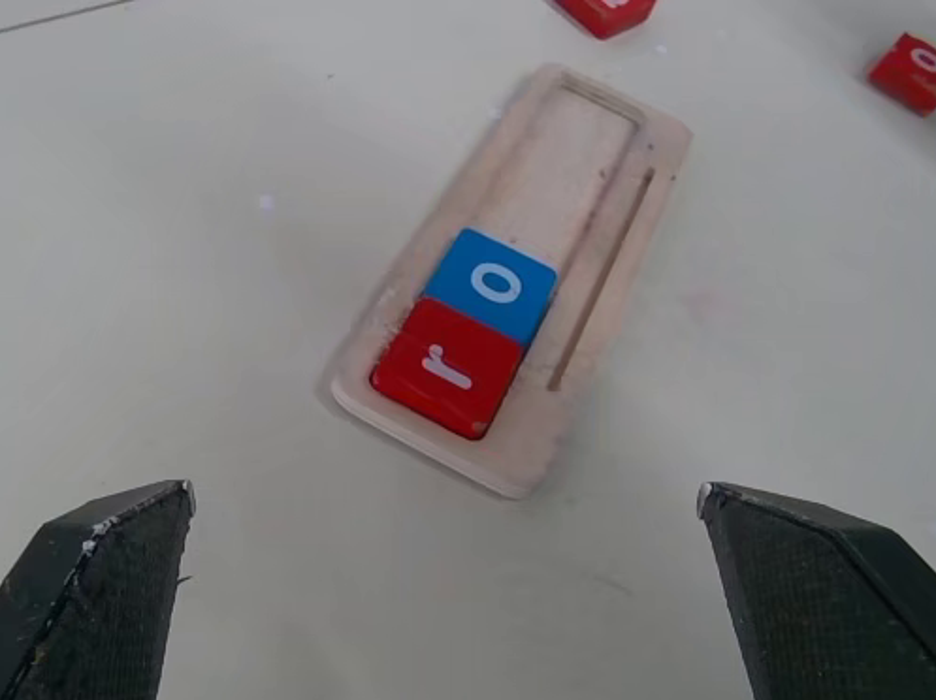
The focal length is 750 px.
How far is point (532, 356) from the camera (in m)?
0.205
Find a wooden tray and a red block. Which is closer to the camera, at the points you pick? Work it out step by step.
Wooden tray: at (571, 177), depth ≈ 24.9 cm
Red block: at (914, 74), depth ≈ 29.1 cm
Depths: 24.9 < 29.1
Closer to the camera: wooden tray
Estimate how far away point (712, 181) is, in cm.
26.1
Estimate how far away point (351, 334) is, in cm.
20.1
